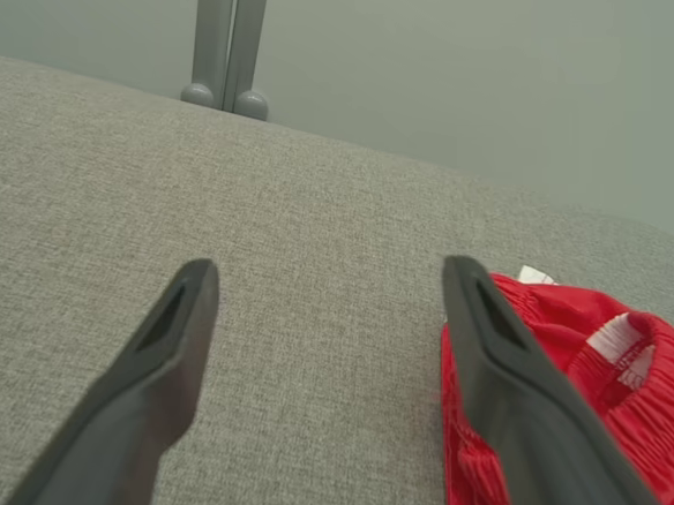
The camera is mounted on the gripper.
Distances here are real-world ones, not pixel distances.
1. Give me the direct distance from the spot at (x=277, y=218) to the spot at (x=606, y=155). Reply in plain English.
About 52.4 cm, straight-line.
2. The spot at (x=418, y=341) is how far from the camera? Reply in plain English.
24.0 cm.
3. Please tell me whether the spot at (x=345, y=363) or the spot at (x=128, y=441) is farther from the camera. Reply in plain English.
The spot at (x=345, y=363), it's more distant.
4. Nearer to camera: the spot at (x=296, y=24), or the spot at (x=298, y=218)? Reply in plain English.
The closer one is the spot at (x=298, y=218).
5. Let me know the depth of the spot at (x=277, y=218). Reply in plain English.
27.5 cm from the camera.
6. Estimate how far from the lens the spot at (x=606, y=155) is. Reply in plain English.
Its depth is about 66.3 cm.
